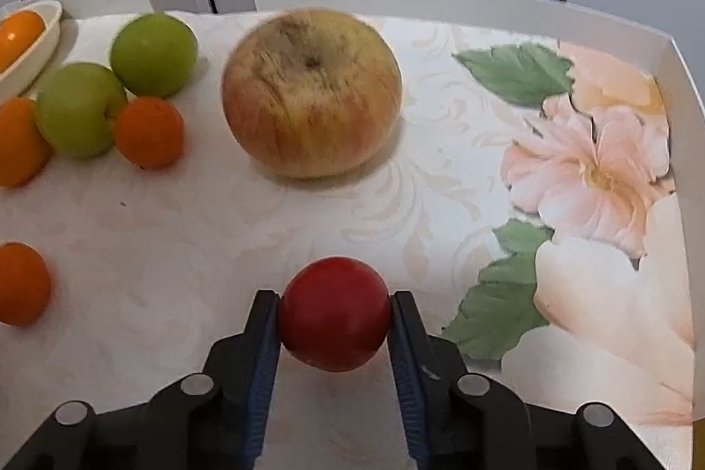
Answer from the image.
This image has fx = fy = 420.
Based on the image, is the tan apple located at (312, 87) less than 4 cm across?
No

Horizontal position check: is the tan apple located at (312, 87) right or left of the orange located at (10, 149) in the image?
Right

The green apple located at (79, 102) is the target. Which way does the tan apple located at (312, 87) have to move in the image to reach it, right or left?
Left

